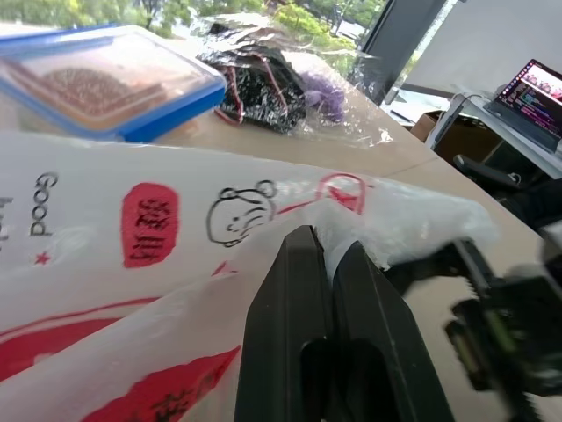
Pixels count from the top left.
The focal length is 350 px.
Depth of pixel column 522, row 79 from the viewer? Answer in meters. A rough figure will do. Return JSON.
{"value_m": 1.09}
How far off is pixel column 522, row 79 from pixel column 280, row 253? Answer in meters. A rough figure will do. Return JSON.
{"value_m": 1.33}
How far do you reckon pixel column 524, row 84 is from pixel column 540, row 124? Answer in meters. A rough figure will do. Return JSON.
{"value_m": 0.13}
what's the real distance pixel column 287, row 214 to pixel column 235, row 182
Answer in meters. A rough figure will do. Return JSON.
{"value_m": 0.02}
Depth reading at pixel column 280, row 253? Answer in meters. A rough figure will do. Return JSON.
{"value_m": 0.08}
